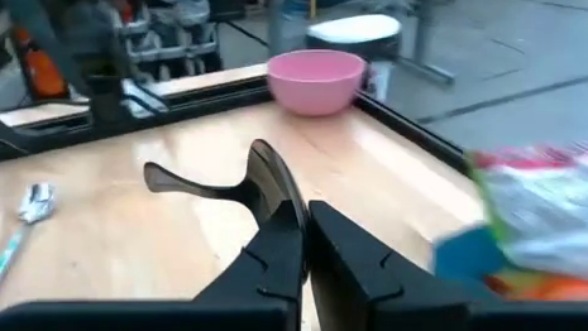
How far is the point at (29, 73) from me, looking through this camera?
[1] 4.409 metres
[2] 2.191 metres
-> 2
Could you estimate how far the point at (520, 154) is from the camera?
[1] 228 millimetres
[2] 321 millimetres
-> 2
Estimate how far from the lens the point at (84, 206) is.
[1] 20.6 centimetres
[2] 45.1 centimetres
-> 2
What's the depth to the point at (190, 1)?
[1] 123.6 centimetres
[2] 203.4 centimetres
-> 2
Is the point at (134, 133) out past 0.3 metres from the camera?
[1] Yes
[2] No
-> 1
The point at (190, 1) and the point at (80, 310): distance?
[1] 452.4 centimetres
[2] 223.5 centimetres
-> 2
